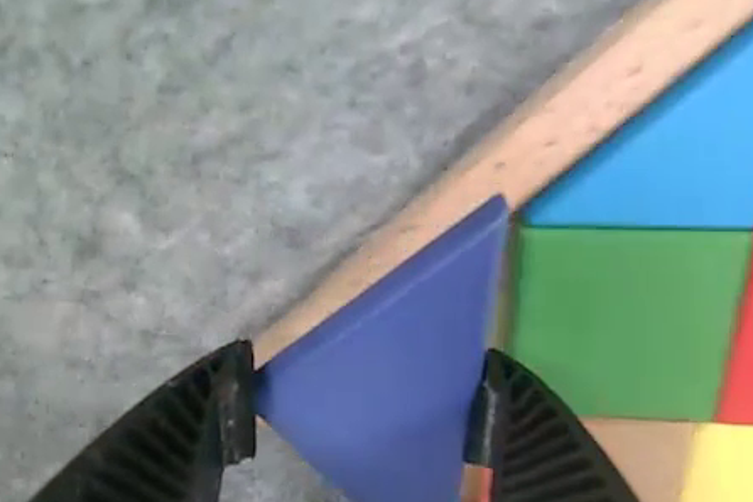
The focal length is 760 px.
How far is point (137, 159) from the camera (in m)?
0.140
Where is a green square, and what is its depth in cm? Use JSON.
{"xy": [623, 311], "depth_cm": 13.3}
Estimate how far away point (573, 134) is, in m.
0.121
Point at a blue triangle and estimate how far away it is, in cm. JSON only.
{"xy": [691, 163], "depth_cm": 11.9}
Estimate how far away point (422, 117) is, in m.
0.133
